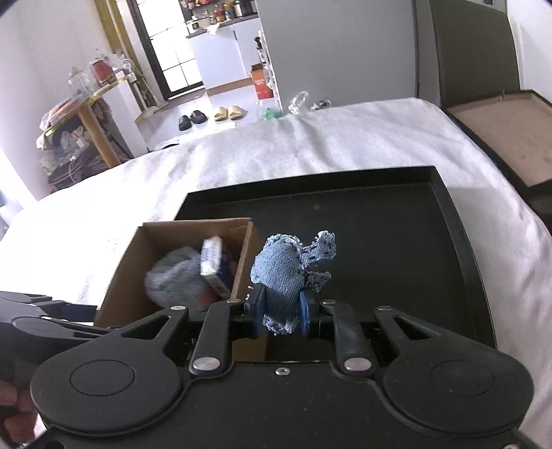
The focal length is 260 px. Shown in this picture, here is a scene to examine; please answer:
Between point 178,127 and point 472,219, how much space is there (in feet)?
7.333

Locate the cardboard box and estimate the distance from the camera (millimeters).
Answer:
[131,261], 257 millimeters

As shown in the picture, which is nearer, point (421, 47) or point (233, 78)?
point (421, 47)

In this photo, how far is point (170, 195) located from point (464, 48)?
87.4cm

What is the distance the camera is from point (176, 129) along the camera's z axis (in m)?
1.962

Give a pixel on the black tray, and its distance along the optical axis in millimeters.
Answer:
(396, 241), 302 millimeters

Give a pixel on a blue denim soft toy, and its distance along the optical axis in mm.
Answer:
(283, 273), 133 mm

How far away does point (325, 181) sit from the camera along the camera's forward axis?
378 mm

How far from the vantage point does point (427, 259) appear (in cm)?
27.6

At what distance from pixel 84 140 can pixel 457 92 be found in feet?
6.002

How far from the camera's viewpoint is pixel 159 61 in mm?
2369

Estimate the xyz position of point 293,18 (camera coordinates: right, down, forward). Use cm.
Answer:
(5.4, -112.1, 104.5)

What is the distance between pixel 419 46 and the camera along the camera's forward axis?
3.573ft

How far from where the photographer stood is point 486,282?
0.747 ft

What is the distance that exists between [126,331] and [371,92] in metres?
1.668

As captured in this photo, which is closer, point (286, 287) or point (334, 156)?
point (286, 287)

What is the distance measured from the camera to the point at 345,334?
7.1cm

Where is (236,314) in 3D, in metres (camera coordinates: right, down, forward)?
(-0.018, 0.033, 0.094)

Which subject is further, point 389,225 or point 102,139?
point 102,139

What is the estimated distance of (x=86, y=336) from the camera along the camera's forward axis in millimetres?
122
